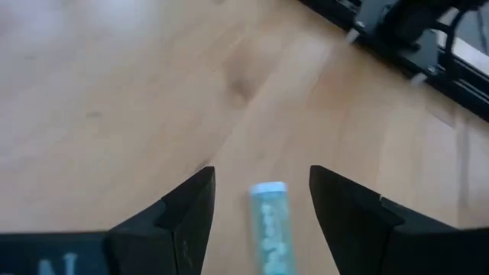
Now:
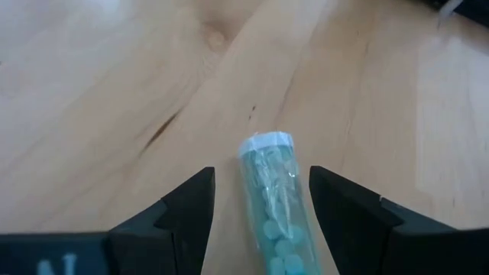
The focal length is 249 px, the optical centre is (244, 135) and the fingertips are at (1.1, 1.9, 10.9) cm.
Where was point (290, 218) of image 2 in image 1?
[281, 238]
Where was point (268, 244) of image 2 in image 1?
[264, 254]
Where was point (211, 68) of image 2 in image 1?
[234, 122]
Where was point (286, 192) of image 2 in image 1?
[279, 224]
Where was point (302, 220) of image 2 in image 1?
[288, 242]
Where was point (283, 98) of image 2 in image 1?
[284, 149]
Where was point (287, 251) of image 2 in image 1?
[276, 261]
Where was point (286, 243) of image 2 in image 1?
[276, 254]
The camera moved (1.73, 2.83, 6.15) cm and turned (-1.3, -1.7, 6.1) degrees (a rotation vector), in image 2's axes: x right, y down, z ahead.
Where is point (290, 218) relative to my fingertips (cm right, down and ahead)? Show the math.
Same point in image 1: (281, 238)
Lens distortion: small, but the point shifts too little to triangulate reliably
Depth by eye ~ 10.9 cm
Right of the camera = (x - centre x) * depth / focal length = (290 - 244) * 10.9 / 249 = 2.0 cm
Down from the camera = (y - centre y) * depth / focal length = (218 - 135) * 10.9 / 249 = 3.6 cm
From the fingertips = (right, down, depth) - fingertips = (2.0, 3.6, 10.9) - (1.1, 1.9, 10.9) = (0.9, 1.7, 0.0) cm
Between the fingers? maybe
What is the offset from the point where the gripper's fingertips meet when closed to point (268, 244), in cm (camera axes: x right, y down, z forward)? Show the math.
Same point in image 1: (264, 254)
Lens distortion: small, but the point shifts too little to triangulate reliably
Depth by eye ~ 10.7 cm
Right of the camera = (x - centre x) * depth / focal length = (268 - 244) * 10.7 / 249 = 1.0 cm
Down from the camera = (y - centre y) * depth / focal length = (244 - 135) * 10.7 / 249 = 4.7 cm
From the fingertips = (right, down, depth) - fingertips = (1.0, 4.7, 10.7) - (1.1, 1.9, 10.9) = (-0.1, 2.8, -0.2) cm
Between the fingers? no
